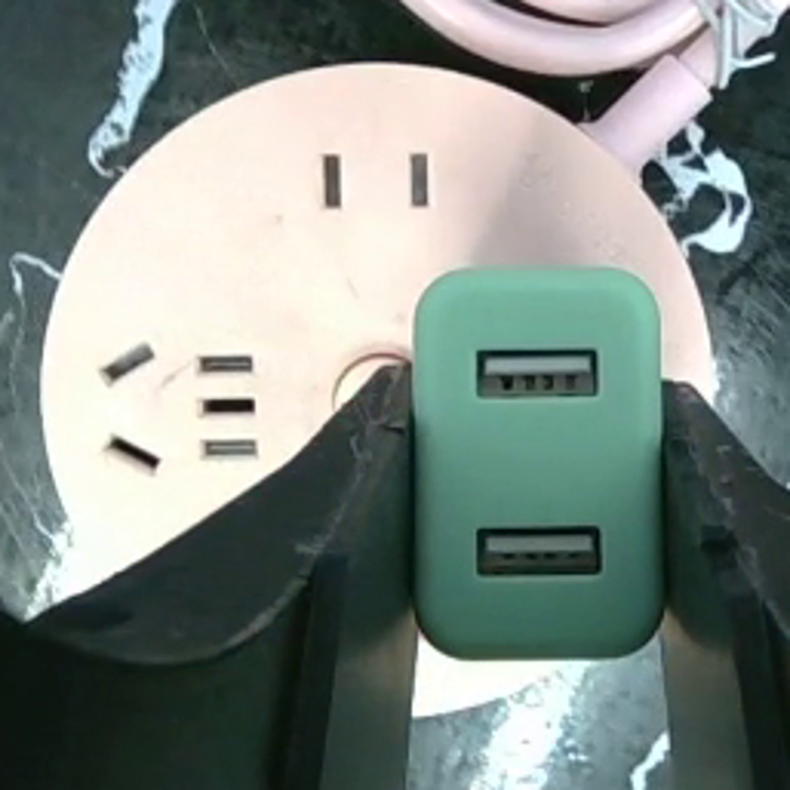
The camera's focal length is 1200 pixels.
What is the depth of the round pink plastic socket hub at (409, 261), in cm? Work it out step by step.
True size: about 8.9 cm
Opposite edges: (40, 378), (641, 188)
Size in pixels = sqrt((641 - 40)^2 + (378 - 188)^2) = 630 px
Distance = focal length * true size / size in pixels = 1200 * 8.9 / 630 = 17.0 cm
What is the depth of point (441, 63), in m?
0.201
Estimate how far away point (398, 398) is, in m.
0.138
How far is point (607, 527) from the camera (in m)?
0.125
